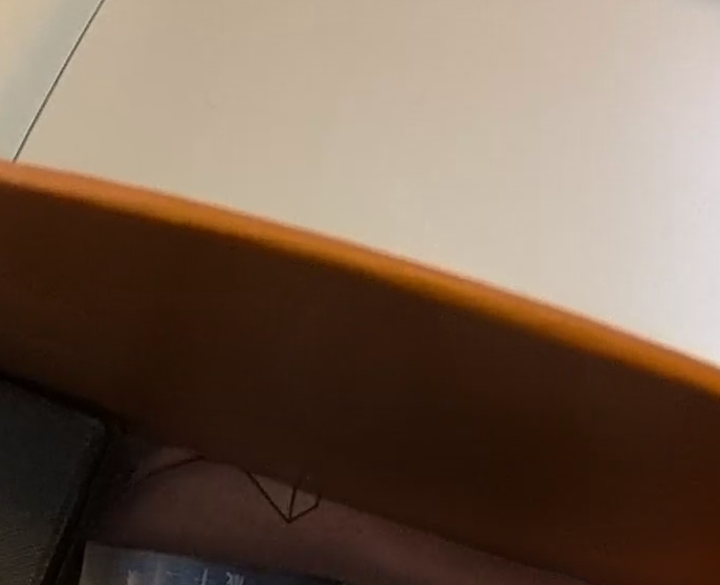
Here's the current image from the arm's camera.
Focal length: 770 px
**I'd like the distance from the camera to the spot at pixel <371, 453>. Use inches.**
4.6 inches

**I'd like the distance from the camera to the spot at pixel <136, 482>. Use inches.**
6.7 inches

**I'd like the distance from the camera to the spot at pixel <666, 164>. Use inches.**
8.0 inches

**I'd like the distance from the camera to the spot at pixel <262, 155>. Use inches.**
8.0 inches

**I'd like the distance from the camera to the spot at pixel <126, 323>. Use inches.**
3.5 inches

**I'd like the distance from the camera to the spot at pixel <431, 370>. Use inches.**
3.0 inches

